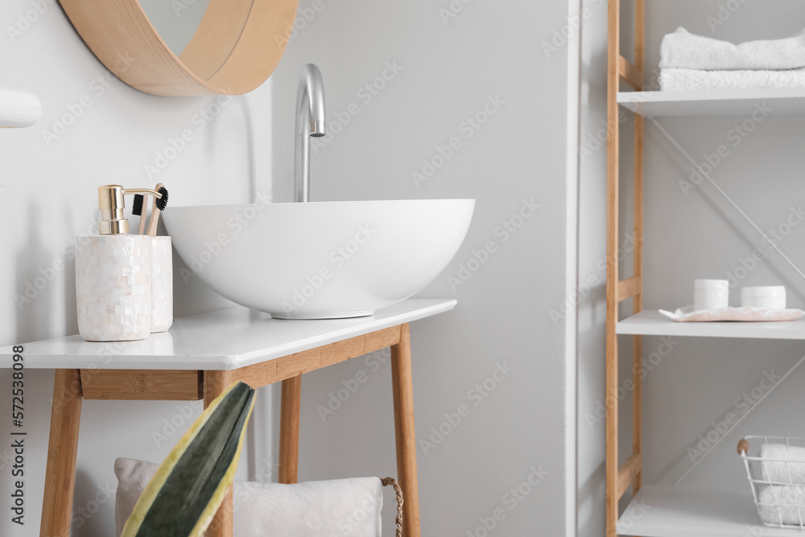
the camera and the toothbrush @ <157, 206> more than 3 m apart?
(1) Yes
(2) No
2
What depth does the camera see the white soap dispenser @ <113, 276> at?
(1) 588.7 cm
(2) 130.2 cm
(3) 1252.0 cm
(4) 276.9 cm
2
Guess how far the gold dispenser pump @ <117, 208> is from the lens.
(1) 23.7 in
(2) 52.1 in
2
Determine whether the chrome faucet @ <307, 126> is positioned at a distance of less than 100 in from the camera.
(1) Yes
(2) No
1
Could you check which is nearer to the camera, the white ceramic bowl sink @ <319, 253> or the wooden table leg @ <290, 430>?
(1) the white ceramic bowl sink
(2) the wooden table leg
1
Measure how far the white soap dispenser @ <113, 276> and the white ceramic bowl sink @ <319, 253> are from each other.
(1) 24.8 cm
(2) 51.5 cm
1
